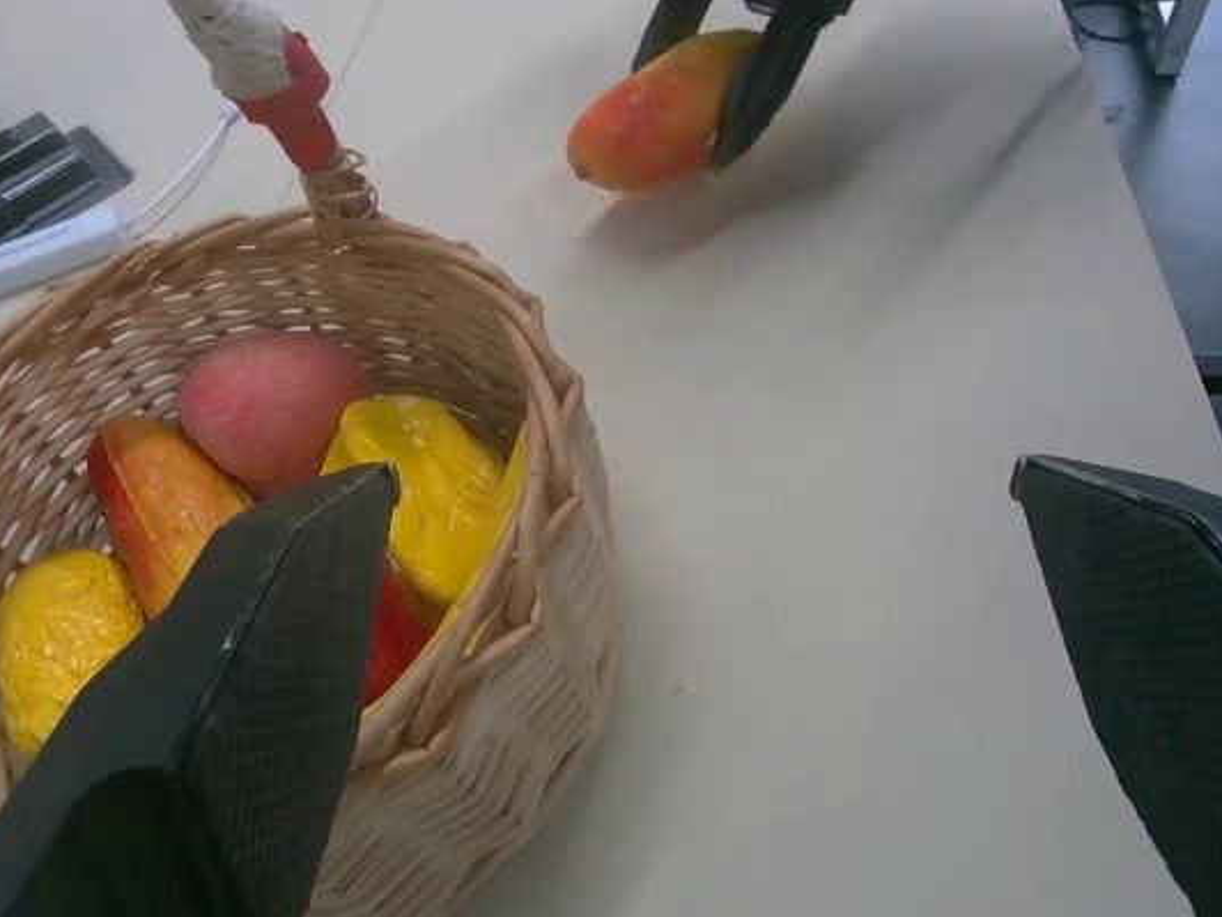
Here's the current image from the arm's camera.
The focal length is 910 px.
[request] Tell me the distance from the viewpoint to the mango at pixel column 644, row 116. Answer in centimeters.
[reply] ~35.8 cm.
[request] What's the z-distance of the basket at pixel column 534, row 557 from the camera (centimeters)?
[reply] ~17.6 cm.
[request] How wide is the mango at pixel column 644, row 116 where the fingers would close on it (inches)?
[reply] ~1.8 in.
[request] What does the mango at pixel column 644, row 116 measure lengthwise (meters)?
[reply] ~0.073 m.
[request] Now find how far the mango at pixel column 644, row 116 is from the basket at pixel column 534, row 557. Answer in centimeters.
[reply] ~23.6 cm.
